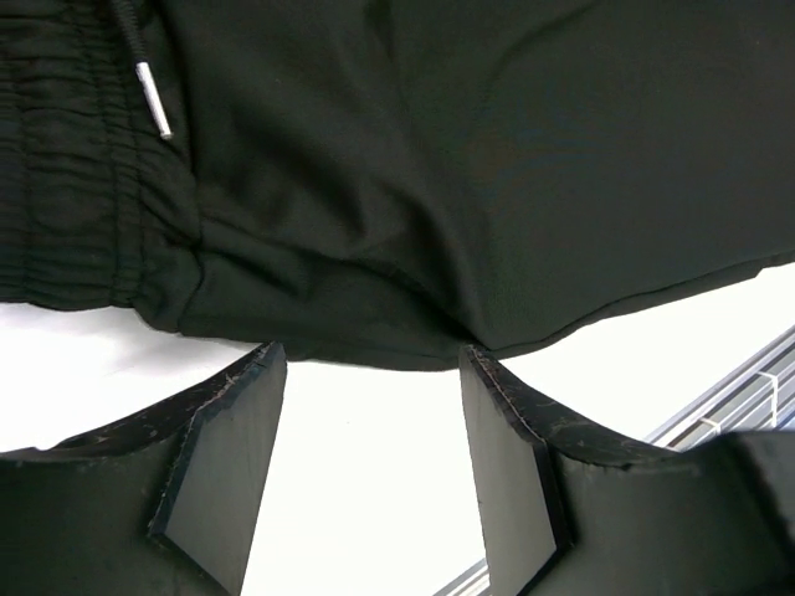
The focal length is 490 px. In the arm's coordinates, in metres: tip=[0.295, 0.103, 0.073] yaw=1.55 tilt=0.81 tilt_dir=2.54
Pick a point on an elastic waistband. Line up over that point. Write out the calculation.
Elastic waistband: at (87, 162)
Where the gripper would land: (315, 321)
Offset right in the image ~ -0.070 m
Offset up in the image ~ 0.059 m
Image right, in the arm's axes = (cos(yaw), sin(yaw)) = (cos(1.55), sin(1.55)) = (0.021, 1.000)
Image up, in the arm's axes = (-sin(yaw), cos(yaw)) = (-1.000, 0.021)
Move = offset right * image right + offset up * image up = -0.070 * (0.021, 1.000) + 0.059 * (-1.000, 0.021) = (-0.060, -0.069) m
Goal = tip + move = (0.295, 0.103) + (-0.060, -0.069) = (0.235, 0.034) m
Distance to move = sqrt((-0.060)**2 + (-0.069)**2) = 0.091 m
Lined up before the move (within 0.02 m)? 0.091 >= 0.02, so no
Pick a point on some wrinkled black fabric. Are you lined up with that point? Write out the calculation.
Wrinkled black fabric: at (395, 183)
Where the gripper would land: (315, 321)
Offset right in the image ~ 0.031 m
Offset up in the image ~ 0.053 m
Image right, in the arm's axes = (cos(yaw), sin(yaw)) = (cos(1.55), sin(1.55)) = (0.021, 1.000)
Image up, in the arm's axes = (-sin(yaw), cos(yaw)) = (-1.000, 0.021)
Move = offset right * image right + offset up * image up = 0.031 * (0.021, 1.000) + 0.053 * (-1.000, 0.021) = (-0.052, 0.032) m
Goal = tip + move = (0.295, 0.103) + (-0.052, 0.032) = (0.243, 0.135) m
Distance to move = sqrt((-0.052)**2 + 0.032**2) = 0.061 m
Lined up (within 0.02 m)? 0.061 >= 0.02, so no
